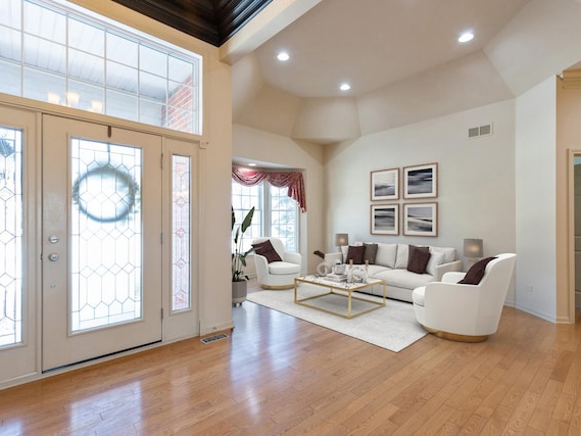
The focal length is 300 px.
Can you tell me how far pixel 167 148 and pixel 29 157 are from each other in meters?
1.18

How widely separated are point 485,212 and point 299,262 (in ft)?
11.3

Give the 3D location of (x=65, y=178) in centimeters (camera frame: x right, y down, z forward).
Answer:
(-199, -35, 259)

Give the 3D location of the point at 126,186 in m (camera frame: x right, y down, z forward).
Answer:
(-1.64, -0.31, 2.93)

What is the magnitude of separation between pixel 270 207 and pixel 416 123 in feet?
11.9

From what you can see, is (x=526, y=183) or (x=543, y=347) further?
(x=526, y=183)

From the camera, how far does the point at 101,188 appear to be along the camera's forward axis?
2792 mm

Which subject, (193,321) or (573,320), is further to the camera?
(573,320)

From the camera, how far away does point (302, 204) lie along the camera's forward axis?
23.5 feet

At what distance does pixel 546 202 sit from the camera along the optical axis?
13.9ft

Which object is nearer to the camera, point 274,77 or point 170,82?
point 170,82

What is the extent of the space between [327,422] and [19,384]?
246 centimetres

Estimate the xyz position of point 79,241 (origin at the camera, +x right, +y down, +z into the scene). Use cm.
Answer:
(-193, 21, 268)

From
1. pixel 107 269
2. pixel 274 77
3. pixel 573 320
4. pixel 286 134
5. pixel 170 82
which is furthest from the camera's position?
pixel 286 134

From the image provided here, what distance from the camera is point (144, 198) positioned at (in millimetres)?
3030

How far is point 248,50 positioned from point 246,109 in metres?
2.34

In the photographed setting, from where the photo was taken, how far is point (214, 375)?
2.58 meters

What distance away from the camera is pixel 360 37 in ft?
13.2

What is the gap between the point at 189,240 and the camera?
11.1ft

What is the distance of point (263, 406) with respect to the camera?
216 centimetres

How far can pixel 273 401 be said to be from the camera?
2.22m

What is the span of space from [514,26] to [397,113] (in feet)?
7.36

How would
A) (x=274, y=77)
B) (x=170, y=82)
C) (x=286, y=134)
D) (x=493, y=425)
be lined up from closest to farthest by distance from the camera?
(x=493, y=425)
(x=170, y=82)
(x=274, y=77)
(x=286, y=134)
